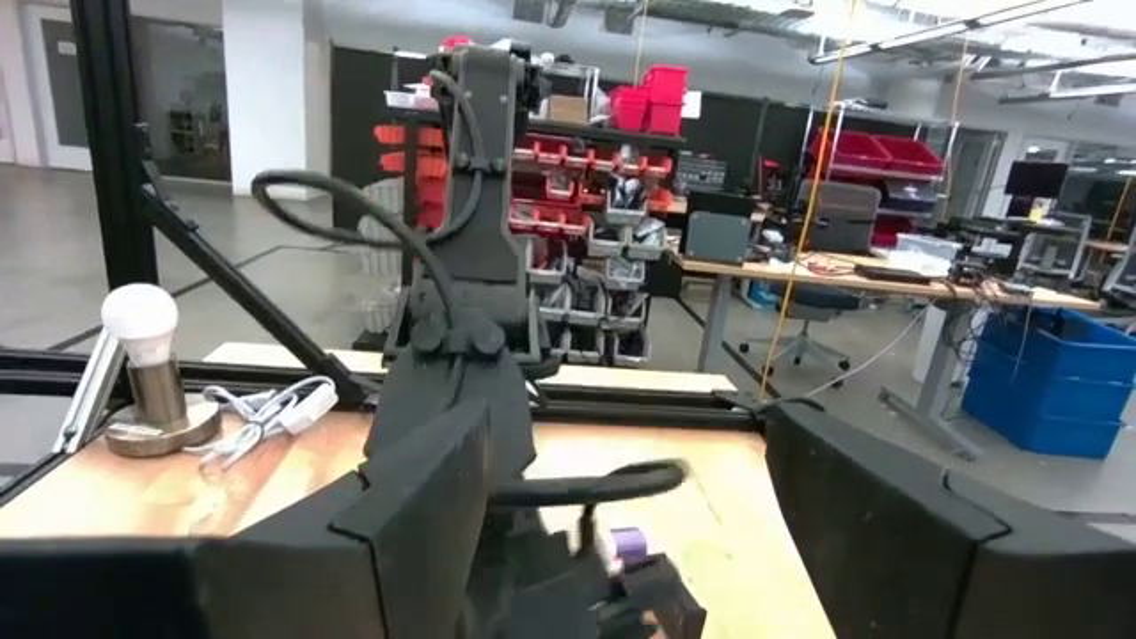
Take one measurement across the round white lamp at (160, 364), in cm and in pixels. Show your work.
True span ≈ 15.8 cm
Endpoints: (158, 287), (163, 454)
Span in pixels = √((163 - 158)² + (454 - 287)²) = 167 px
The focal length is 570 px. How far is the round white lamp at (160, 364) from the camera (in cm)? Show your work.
Distance from the camera = focal length · true span / span in pixels = 570 · 15.8 / 167 = 53.9 cm
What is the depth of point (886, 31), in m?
4.82
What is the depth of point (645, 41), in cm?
491.7
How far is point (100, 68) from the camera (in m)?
0.53
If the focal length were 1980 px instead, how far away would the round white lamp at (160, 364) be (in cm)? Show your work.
Distance from the camera = focal length · true span / span in pixels = 1980 · 15.8 / 167 = 187.3 cm
